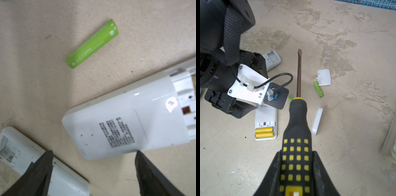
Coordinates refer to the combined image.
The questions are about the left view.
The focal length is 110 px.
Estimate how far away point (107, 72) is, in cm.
9.2
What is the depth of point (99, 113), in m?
0.09
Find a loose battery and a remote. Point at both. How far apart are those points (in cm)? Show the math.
Loose battery: pixel (92, 43), depth ≈ 7.7 cm
Remote: pixel (120, 118), depth ≈ 8.4 cm
Gap in the image plane ≈ 5.5 cm
Depth gap = 8.4 − 7.7 = 0.7 cm
Distance = √(gap in the image plane² + depth gap²) = √(5.5² + 0.7²) = 5.5 cm
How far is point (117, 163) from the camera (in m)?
0.12
